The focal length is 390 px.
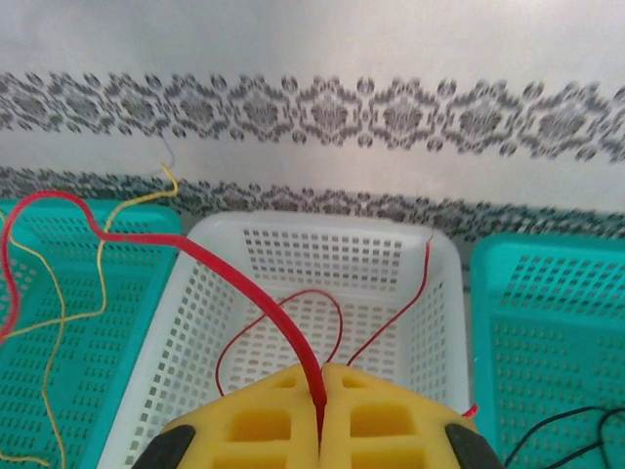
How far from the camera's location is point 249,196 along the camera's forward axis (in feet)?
1.44

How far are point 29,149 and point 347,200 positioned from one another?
1.207ft

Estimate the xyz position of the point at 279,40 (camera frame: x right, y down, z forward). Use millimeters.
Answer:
(-24, -142, 273)

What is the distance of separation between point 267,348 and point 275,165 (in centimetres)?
19.6

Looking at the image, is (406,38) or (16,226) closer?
(406,38)

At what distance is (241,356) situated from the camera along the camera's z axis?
416mm

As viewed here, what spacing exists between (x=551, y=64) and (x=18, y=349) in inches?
23.42

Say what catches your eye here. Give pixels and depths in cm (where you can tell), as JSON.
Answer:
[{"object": "white basket", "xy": [322, 223], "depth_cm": 38.0}, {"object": "red cable", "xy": [244, 291]}]

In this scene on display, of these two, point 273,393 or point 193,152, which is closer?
point 273,393

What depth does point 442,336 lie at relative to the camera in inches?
12.70

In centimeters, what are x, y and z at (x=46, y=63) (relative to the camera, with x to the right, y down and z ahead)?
(-22.9, -15.1, 32.6)

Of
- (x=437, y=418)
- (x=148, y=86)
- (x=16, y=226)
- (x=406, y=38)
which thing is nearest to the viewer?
(x=437, y=418)

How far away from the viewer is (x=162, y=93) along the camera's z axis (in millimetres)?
333

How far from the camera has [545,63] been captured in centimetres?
25.2

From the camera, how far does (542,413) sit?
1.188 feet

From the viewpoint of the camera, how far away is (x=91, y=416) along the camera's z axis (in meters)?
0.40

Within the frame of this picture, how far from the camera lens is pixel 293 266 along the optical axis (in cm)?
43.0

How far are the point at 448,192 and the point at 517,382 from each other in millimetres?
199
